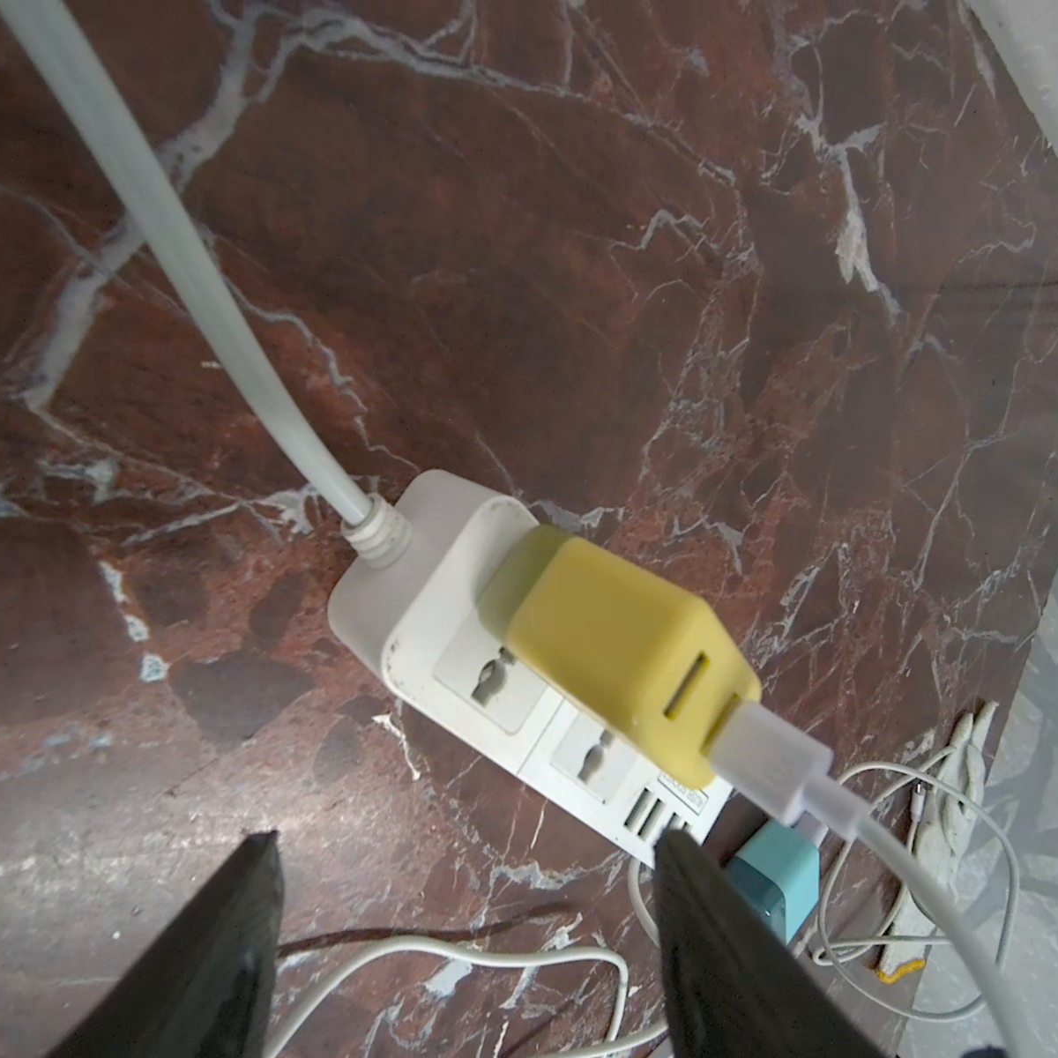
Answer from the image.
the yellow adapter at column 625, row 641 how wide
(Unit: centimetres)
Looks like 2.6 cm.
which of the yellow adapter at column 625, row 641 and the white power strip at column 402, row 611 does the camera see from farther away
The farther one is the white power strip.
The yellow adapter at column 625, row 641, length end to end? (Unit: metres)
Estimated 0.052 m.
